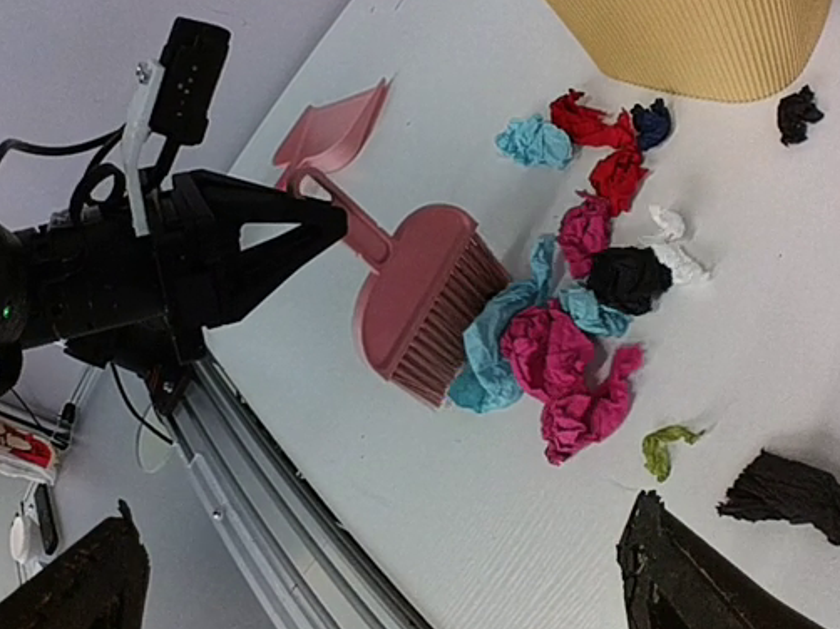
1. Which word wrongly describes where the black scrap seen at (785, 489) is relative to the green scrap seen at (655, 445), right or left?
left
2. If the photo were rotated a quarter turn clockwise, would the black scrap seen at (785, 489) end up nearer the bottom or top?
bottom
